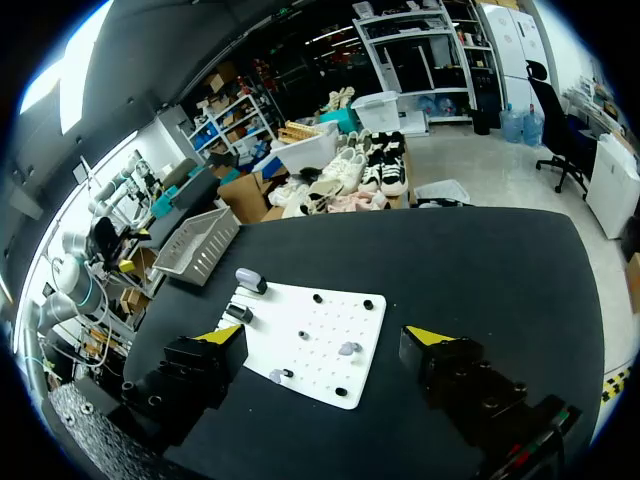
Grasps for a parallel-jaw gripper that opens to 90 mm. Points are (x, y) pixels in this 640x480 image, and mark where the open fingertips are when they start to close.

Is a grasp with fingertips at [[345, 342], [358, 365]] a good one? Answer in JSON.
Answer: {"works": true}

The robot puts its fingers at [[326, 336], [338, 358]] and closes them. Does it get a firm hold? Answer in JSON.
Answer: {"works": false, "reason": "finger_hits_object"}

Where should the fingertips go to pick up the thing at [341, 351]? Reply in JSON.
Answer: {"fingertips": [[350, 370], [351, 335]]}

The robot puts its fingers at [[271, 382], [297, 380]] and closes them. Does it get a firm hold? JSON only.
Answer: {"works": true}

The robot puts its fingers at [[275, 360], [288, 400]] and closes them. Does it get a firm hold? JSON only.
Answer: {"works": true}

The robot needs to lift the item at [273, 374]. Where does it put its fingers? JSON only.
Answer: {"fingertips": [[267, 376], [301, 380]]}

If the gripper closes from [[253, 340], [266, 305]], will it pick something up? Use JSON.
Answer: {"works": false, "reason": "slips"}

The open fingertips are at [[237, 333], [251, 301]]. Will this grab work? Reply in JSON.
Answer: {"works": true}

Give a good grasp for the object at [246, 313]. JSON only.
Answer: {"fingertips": [[237, 333], [250, 300]]}

